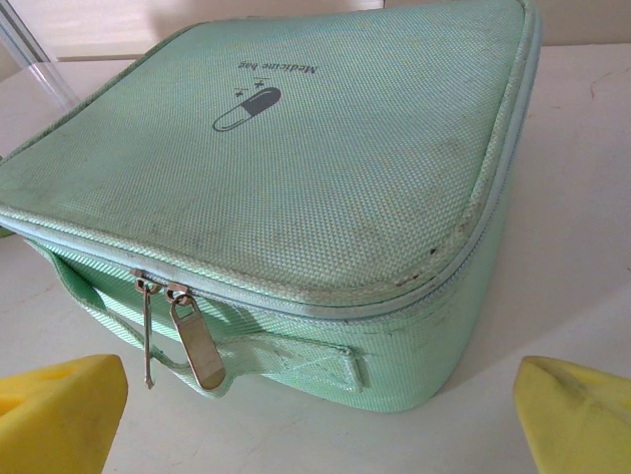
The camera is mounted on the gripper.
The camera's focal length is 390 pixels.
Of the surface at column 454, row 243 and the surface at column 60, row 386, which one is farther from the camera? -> surface at column 454, row 243
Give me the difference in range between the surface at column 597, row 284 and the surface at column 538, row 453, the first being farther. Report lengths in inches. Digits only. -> 4.0
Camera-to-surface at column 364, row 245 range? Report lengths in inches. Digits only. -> 4.6
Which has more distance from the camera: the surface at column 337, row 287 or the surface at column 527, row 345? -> surface at column 527, row 345
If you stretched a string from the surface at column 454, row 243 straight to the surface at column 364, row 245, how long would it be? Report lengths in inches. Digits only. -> 1.0
